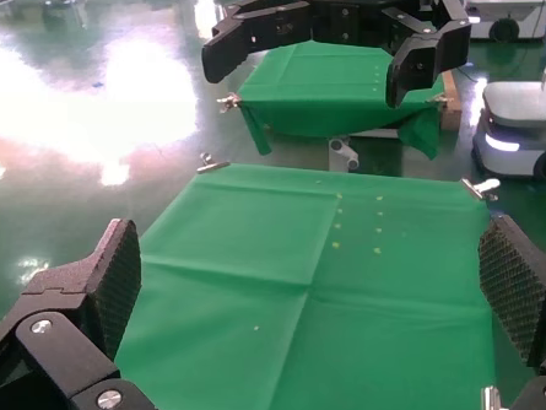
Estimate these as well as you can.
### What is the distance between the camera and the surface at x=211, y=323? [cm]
Depth: 75.9 centimetres.

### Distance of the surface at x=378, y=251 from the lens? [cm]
It's about 89.8 centimetres away.

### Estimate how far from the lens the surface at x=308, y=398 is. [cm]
65.5 centimetres.

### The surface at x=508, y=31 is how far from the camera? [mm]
It's about 3782 millimetres away.

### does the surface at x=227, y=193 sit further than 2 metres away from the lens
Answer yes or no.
no

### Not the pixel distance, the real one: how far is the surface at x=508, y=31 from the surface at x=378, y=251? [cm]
Best guess: 350.7 centimetres.

